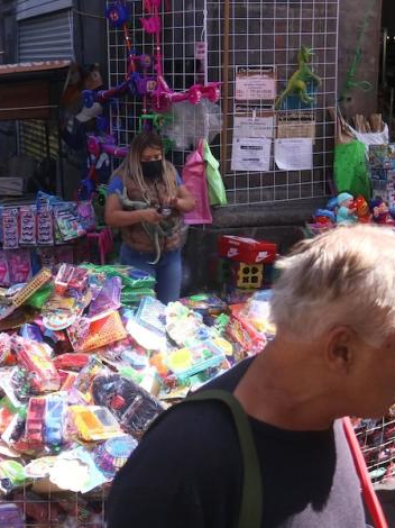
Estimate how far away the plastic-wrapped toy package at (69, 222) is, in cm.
682.8
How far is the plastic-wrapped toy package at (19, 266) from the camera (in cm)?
678.5
